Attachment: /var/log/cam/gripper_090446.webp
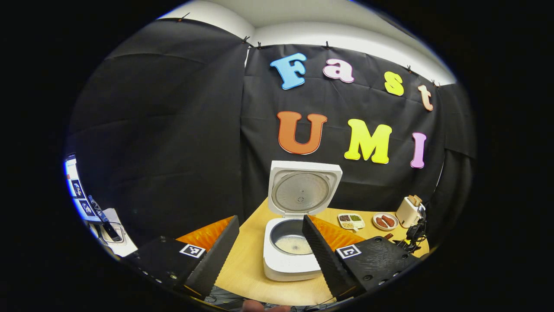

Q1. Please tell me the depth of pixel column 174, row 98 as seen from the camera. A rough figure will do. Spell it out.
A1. forty-seven centimetres

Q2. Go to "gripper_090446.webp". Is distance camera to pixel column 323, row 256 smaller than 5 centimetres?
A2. no

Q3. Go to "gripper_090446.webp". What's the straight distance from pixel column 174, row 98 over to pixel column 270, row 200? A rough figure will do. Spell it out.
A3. sixty-seven centimetres

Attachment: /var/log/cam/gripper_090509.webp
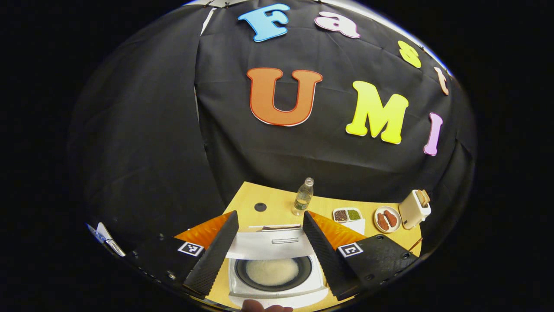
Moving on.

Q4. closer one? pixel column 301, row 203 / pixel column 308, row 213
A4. pixel column 308, row 213

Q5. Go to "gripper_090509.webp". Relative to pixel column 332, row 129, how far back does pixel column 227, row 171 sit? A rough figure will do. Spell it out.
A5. twenty centimetres

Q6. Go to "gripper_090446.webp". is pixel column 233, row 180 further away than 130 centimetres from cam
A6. no

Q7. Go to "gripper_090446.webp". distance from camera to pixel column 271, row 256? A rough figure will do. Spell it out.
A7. twenty-eight centimetres

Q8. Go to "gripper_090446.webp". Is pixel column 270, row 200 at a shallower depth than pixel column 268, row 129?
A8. yes

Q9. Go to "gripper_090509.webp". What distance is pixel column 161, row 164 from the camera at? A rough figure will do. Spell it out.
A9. forty-seven centimetres

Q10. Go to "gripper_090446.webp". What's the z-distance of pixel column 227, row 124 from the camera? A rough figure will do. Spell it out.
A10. eighty centimetres

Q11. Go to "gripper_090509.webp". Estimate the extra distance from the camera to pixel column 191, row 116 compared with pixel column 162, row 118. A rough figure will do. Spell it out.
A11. thirteen centimetres

